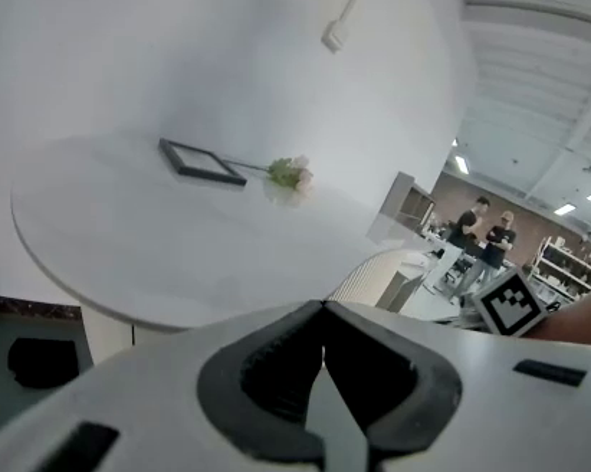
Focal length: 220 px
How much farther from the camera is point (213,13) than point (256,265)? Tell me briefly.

Just about 156 mm.

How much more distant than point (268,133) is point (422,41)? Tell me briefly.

I'd say 122 mm.

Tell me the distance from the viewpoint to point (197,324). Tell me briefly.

148 mm.

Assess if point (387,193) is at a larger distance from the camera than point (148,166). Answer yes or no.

yes

